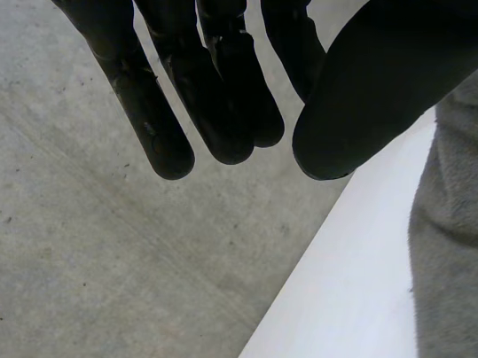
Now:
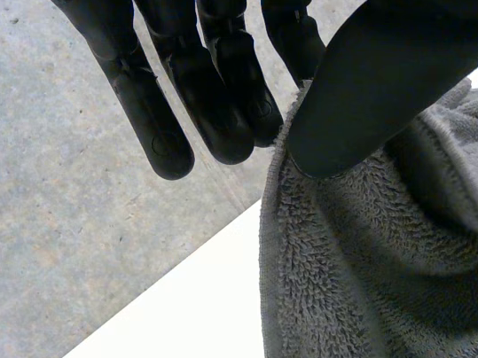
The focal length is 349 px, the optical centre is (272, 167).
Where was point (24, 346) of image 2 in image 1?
out of view
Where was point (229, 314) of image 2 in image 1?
out of view
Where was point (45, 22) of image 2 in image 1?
[36, 212]
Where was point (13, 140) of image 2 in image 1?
[26, 336]
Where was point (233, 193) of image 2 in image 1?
[242, 313]
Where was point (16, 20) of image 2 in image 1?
[9, 219]
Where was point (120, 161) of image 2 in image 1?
[131, 320]
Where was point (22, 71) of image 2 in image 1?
[23, 265]
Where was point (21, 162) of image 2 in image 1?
[37, 355]
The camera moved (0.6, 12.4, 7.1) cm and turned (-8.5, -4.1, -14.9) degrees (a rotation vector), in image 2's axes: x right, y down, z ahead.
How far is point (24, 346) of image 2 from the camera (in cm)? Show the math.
Match in image 1: out of view, so can't triangulate
Estimated depth ~ 53.4 cm
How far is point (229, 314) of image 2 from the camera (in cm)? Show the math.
Match in image 1: out of view, so can't triangulate
Estimated depth ~ 42.0 cm
